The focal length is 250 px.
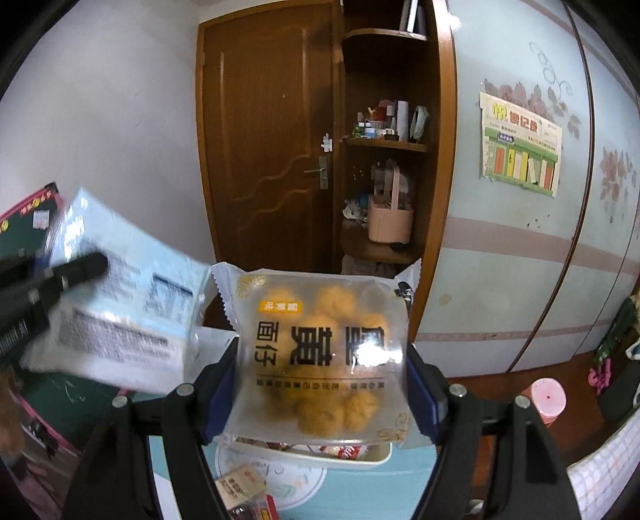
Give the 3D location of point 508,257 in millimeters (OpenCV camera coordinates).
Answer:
(743, -72, 760)

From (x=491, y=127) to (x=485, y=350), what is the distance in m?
1.05

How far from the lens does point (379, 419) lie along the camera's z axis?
0.281 ft

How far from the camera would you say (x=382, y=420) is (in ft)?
0.28

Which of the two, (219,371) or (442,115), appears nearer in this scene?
(219,371)

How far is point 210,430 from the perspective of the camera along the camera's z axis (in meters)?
0.06

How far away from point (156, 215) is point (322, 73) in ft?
3.82

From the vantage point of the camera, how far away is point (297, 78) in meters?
1.02

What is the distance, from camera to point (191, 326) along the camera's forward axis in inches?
7.75

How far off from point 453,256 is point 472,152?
382 millimetres

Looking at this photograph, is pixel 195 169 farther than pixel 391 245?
Yes

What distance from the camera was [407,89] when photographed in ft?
2.49

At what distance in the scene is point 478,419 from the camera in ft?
0.17

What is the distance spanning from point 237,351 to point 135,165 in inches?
48.13

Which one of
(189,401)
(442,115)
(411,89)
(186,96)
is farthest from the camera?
(186,96)

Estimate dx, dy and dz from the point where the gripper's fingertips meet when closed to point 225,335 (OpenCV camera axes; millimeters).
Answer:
(-258, 124, 482)

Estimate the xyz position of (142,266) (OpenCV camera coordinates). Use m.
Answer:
(-0.139, -0.007, 0.153)

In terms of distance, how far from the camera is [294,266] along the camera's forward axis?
1679 mm

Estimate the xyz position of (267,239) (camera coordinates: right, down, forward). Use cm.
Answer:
(-35.8, -24.0, 159.3)

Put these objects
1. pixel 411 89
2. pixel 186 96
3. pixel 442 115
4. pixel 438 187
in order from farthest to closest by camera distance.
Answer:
pixel 186 96 → pixel 411 89 → pixel 438 187 → pixel 442 115

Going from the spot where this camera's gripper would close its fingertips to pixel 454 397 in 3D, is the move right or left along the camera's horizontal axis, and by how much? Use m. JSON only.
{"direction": "right", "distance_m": 0.044}

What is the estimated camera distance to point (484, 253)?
0.77 metres

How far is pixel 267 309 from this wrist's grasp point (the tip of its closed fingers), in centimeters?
4.0

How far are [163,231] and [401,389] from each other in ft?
4.53

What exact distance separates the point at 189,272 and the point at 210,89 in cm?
154.7

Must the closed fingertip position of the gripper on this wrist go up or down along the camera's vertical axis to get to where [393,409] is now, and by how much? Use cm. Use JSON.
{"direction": "down", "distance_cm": 1.8}

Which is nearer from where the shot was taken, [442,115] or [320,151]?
[442,115]
